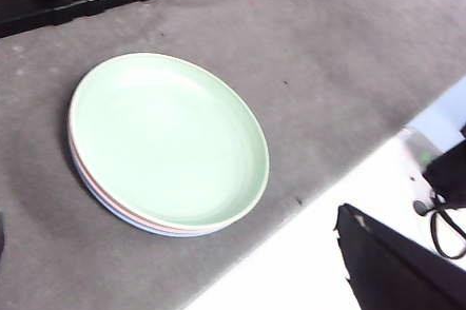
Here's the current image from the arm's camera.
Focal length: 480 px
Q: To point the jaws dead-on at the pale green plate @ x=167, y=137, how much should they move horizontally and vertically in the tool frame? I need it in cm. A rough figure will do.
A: 1 cm left, then 13 cm down
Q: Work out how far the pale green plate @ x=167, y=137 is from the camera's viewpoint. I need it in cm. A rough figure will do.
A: 49 cm
